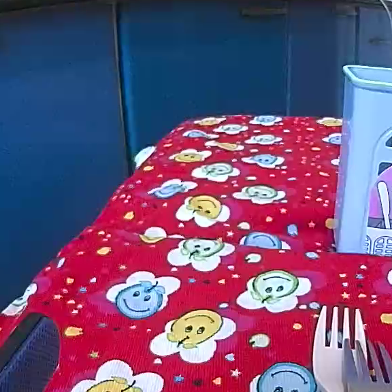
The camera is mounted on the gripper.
(1) Estimate the camera's range to the surface at 183,156. Use millimeters.
Solution: 413 millimeters
(2) Estimate the camera's range to the red smiley tablecloth at 181,342. Use millimeters.
Solution: 194 millimeters
(3) Estimate the camera's range to the surface at 370,317. Use millimeters.
Solution: 195 millimeters
(4) Estimate the camera's range to the surface at 162,284. Use millimeters.
Solution: 236 millimeters
(5) Estimate the camera's range to the surface at 126,127. Use millimeters.
Solution: 701 millimeters
